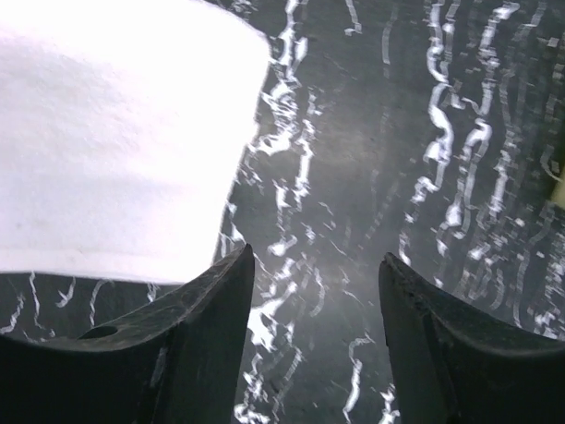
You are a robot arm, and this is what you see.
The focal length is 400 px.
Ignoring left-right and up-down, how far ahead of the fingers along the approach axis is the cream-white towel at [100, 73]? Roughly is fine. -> 11 centimeters more.
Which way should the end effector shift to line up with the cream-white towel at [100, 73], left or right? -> Left for the cream-white towel at [100, 73].
